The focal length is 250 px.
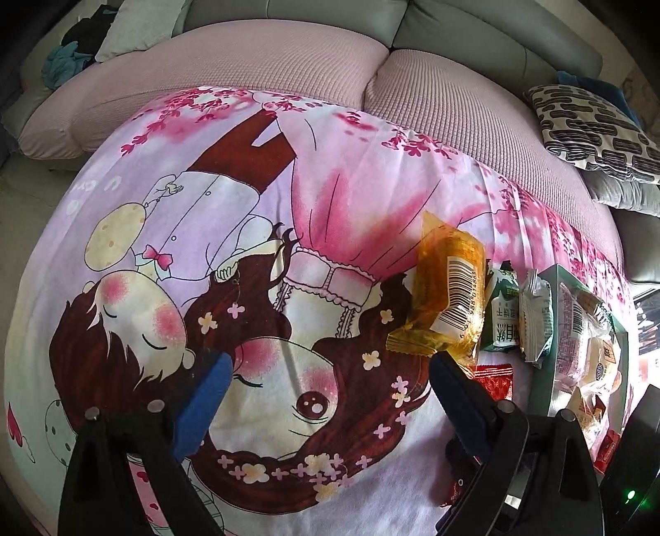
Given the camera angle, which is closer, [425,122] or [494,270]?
[494,270]

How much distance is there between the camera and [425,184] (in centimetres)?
21.7

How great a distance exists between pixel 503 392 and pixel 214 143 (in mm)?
336

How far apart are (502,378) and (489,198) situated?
0.189 m

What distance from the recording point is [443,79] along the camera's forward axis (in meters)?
0.348

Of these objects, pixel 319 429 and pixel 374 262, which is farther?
pixel 374 262

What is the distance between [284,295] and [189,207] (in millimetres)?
100

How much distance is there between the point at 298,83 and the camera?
0.285 meters

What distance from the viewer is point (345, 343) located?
15.8 cm

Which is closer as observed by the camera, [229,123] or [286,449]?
[286,449]

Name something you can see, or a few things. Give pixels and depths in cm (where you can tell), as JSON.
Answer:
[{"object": "orange packet", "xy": [450, 297], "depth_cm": 13.6}, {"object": "patterned pillow", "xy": [594, 128]}, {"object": "pink sofa cushion", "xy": [255, 74], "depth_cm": 28.1}]

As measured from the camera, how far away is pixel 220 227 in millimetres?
164

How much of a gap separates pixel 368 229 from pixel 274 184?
0.081m

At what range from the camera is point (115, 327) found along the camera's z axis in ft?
0.427

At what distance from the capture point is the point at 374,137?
0.231 meters

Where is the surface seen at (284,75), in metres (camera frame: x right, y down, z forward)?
(-0.069, -0.319, 0.286)

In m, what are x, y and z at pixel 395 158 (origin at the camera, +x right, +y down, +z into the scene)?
(0.066, -0.124, 0.223)

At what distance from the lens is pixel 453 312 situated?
0.133m
